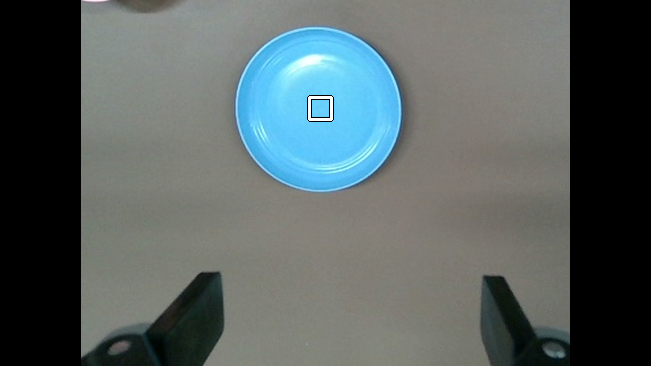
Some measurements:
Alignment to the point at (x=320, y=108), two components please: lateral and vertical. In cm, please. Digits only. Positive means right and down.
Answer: (-6.5, -3.7)
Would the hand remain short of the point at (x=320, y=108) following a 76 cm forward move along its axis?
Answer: No.
